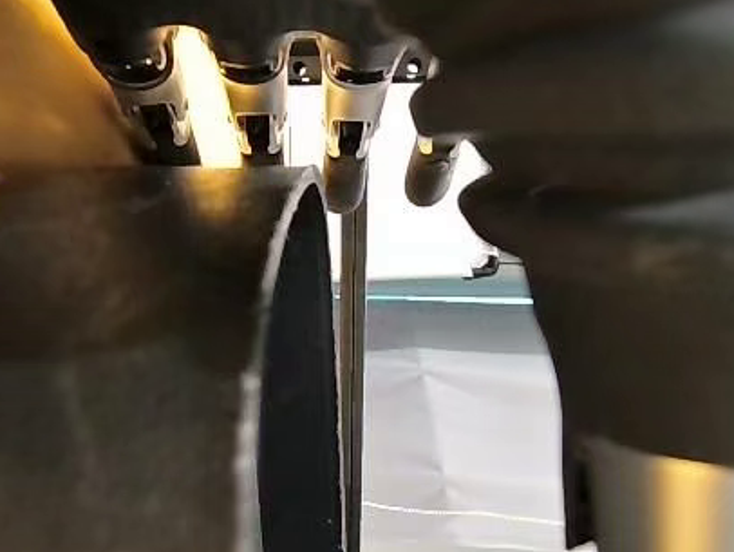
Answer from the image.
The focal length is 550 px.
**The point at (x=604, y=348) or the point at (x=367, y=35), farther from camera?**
The point at (x=367, y=35)

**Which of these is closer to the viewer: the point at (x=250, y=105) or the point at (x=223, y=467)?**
The point at (x=223, y=467)

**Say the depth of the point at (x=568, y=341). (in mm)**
About 66mm

